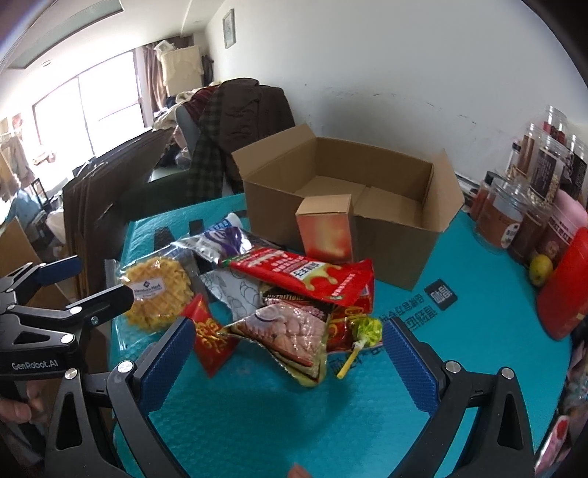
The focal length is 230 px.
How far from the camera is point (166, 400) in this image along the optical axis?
152 millimetres

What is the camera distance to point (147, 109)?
2.31m

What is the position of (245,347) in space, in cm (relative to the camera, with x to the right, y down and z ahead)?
(-4.2, 9.2, 19.8)

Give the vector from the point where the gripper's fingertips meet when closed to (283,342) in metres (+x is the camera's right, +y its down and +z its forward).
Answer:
(-0.006, 0.026, 0.016)

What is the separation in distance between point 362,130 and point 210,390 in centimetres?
83.7

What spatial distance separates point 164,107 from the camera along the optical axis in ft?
6.66

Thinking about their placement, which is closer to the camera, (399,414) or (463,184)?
(399,414)

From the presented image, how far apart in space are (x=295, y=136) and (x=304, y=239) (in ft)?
0.80

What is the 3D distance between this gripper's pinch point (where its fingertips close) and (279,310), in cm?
2.5

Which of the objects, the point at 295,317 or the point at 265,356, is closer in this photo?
the point at 295,317

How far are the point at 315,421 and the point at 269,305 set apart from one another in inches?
4.21

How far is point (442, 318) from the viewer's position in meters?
0.20

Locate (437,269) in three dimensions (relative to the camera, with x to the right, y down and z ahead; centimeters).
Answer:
(20.0, 2.5, 25.9)

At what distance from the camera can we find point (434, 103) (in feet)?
1.36

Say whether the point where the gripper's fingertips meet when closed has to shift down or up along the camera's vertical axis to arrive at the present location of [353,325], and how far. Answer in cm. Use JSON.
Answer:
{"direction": "down", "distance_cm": 2.7}

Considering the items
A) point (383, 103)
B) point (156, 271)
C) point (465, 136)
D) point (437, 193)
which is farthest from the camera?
point (383, 103)

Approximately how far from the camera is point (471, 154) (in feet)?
1.27

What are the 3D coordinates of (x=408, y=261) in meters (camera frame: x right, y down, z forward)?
(0.124, 0.011, 0.215)

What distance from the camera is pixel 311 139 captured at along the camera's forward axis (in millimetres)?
392

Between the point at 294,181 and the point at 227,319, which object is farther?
the point at 294,181

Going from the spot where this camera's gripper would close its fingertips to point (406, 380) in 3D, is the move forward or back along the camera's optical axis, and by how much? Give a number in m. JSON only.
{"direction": "back", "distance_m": 0.053}

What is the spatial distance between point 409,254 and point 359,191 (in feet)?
0.74

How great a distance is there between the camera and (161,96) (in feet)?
6.89

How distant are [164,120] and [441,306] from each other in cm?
200.1

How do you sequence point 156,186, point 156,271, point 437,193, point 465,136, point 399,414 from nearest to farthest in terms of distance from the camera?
1. point 399,414
2. point 156,271
3. point 437,193
4. point 465,136
5. point 156,186

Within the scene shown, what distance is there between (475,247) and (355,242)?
0.26 m

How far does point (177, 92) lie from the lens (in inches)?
80.41
